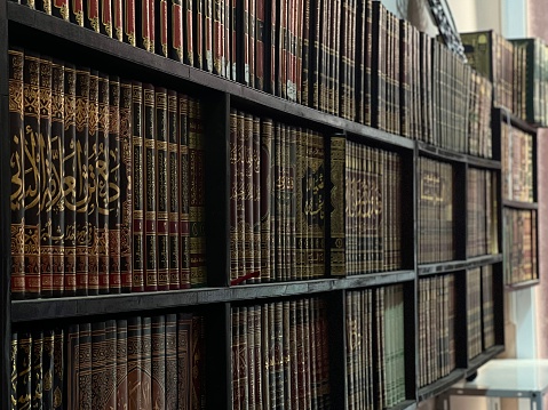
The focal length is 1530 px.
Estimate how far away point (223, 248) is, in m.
1.94
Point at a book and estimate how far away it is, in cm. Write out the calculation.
Pixel: (16, 169)
Edge pixels: (14, 48), (18, 297)
Size in the image = sqrt((18 - 14)**2 + (297 - 48)**2) = 249 px
Actual size ~ 26.4 cm
Depth = focal length * actual size / size in the image = 1530 * 26.4 / 249 = 162.2 cm
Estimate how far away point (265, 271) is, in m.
2.12
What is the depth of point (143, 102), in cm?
182.8
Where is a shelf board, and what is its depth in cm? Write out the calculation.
Pixel: (190, 298)
Edge pixels: (12, 312), (413, 278)
Size in the image = sqrt((413 - 12)**2 + (312 - 278)**2) = 402 px
Actual size ~ 46.6 cm
Depth = focal length * actual size / size in the image = 1530 * 46.6 / 402 = 177.4 cm
